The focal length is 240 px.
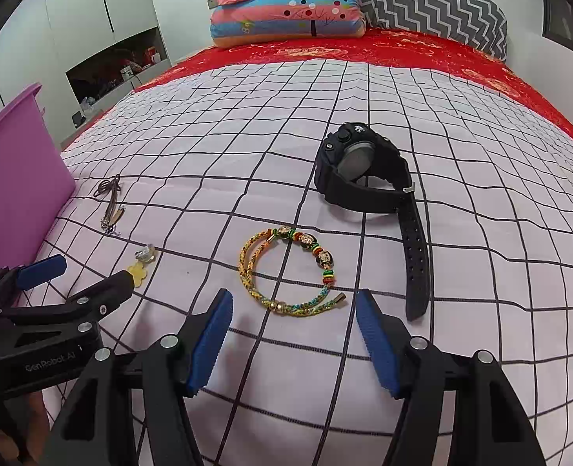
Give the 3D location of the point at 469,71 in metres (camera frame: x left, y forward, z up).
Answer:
(-0.566, 0.457, 0.515)

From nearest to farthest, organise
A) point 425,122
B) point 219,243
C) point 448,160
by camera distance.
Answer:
1. point 219,243
2. point 448,160
3. point 425,122

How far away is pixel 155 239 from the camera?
0.570 feet

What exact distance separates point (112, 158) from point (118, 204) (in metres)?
0.14

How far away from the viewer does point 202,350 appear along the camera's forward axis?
0.07 metres

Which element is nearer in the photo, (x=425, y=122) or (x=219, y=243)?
(x=219, y=243)

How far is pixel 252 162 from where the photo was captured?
21.2cm

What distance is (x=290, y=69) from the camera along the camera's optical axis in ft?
1.35

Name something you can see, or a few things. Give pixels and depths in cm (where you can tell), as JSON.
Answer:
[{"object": "checked bedspread", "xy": [489, 285], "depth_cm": 11.0}, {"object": "braided bracelet", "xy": [289, 271]}]

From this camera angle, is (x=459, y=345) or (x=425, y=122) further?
(x=425, y=122)

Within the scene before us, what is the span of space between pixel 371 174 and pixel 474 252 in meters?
0.10

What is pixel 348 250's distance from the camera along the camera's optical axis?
147 mm

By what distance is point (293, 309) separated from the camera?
128mm

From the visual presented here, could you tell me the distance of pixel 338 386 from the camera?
9.8 centimetres

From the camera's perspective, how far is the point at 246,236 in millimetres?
162

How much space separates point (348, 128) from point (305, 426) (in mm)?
178

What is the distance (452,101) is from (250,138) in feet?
1.10

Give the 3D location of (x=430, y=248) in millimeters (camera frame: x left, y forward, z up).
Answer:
(-93, 136, -10)
